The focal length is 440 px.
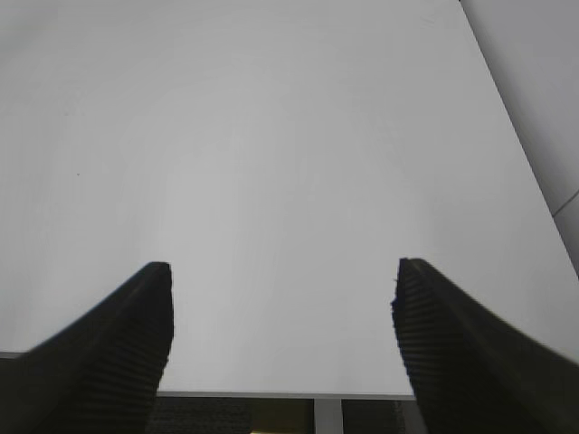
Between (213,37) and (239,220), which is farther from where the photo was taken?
(213,37)

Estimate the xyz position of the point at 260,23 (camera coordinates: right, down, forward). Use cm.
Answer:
(-4.1, -23.1, 58.4)

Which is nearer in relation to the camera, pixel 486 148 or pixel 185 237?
pixel 185 237

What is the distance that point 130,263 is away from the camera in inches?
14.61

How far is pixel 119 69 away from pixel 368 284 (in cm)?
36.1

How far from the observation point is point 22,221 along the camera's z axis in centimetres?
38.2

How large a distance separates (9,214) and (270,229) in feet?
0.733

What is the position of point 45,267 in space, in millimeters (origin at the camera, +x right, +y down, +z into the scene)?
(-198, 54, 361)

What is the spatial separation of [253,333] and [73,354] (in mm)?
285

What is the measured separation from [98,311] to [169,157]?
364 millimetres

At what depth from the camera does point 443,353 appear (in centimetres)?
9.1

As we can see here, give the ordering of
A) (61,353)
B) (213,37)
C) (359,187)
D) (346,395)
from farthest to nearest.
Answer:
(213,37)
(359,187)
(346,395)
(61,353)

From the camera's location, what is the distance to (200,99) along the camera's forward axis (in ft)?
1.613

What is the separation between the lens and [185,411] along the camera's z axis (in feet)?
3.100

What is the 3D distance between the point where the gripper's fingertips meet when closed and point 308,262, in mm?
271

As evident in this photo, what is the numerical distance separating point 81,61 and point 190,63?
0.119 meters

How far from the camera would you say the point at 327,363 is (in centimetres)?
34.2

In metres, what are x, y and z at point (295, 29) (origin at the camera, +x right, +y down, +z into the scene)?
(0.005, -0.225, 0.586)

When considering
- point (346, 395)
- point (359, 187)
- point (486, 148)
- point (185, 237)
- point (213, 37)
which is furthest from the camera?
point (213, 37)

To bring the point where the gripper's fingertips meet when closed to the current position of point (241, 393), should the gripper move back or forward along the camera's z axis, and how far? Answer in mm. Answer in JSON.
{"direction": "forward", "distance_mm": 205}

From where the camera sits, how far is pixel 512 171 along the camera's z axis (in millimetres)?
482

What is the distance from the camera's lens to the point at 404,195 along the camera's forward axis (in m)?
0.446

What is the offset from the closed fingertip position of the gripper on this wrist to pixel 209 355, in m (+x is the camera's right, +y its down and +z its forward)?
(-0.061, 0.092, 0.215)

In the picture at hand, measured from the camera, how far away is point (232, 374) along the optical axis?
33.0 cm

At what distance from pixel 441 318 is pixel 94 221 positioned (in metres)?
0.360

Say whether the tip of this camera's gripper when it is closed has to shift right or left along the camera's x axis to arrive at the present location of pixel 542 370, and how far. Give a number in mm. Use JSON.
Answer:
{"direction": "right", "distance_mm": 41}

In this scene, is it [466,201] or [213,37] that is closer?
[466,201]
